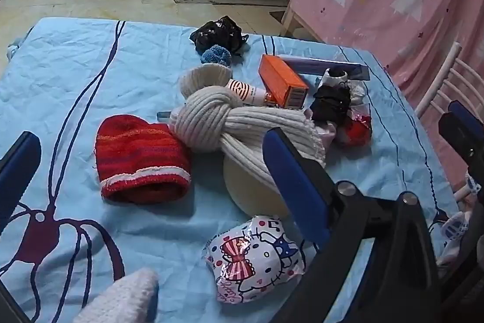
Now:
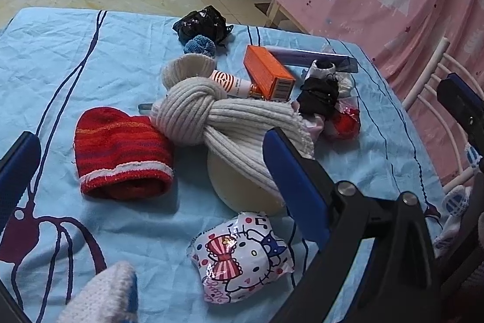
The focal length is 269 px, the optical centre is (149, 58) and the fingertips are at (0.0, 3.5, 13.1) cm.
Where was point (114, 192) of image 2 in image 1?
[133, 196]
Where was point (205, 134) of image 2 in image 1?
[222, 140]
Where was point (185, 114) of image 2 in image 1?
[202, 121]
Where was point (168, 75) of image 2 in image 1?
[186, 84]
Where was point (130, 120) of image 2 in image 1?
[149, 127]
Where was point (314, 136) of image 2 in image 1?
[326, 142]
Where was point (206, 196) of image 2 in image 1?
[222, 200]
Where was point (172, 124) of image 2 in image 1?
[189, 131]
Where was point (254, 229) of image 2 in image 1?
[267, 231]
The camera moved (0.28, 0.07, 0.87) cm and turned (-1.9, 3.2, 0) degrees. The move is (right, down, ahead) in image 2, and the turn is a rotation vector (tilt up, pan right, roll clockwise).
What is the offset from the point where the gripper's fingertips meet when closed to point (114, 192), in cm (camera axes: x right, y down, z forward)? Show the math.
Same point in image 1: (133, 196)
Lens distortion: too large to triangulate
Depth ≈ 15.8 cm
Right of the camera ≈ -2.3 cm
Down from the camera ≈ 8.7 cm
From the fingertips = (right, down, depth) − fingertips = (-2.3, 8.7, 15.8) − (0.0, 3.5, 13.1) = (-2.3, 5.2, 2.7) cm
Between the fingers? no
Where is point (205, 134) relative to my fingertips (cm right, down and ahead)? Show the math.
Same point in image 1: (222, 140)
Lens distortion: small
With the camera's turn undone = (222, 140) rotated by (1.9, -3.2, 0) degrees = (205, 129)
Disparity in y = 129 − 134 = -5 px, too small to triangulate
Depth ≈ 17.2 cm
Right of the camera ≈ 3.7 cm
Down from the camera ≈ 5.1 cm
From the fingertips = (right, down, depth) − fingertips = (3.7, 5.1, 17.2) − (0.0, 3.5, 13.1) = (3.7, 1.6, 4.1) cm
Between the fingers? no
